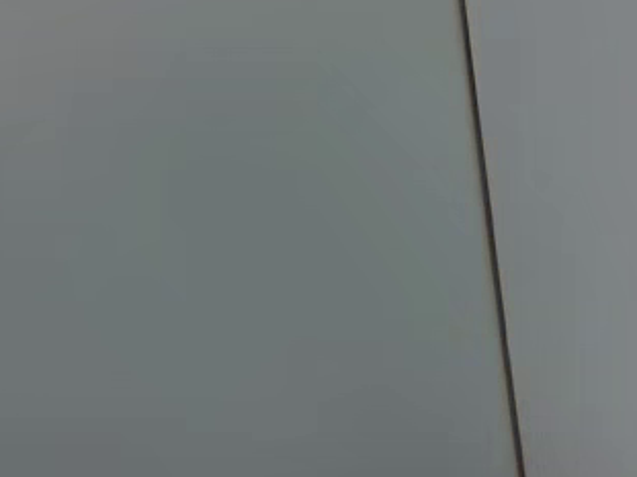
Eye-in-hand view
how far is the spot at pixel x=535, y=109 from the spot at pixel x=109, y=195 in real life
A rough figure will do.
7 inches
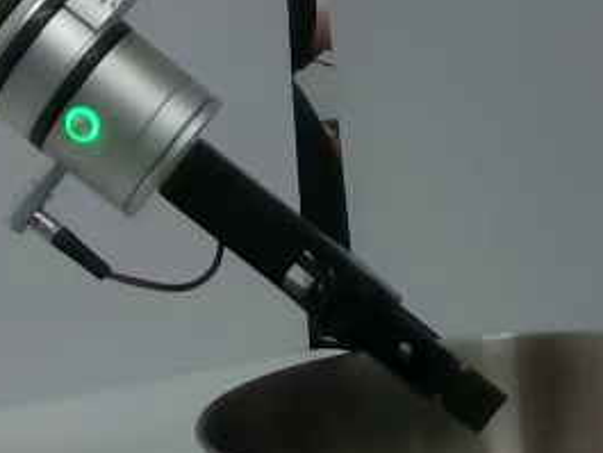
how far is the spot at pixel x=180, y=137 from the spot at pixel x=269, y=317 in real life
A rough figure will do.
20 inches
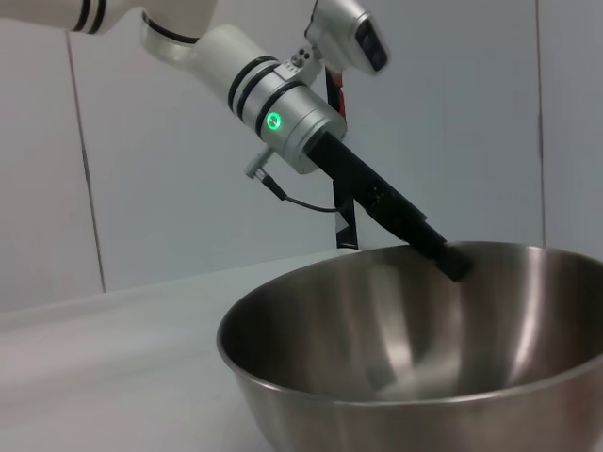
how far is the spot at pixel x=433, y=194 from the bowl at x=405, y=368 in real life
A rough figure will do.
17 inches
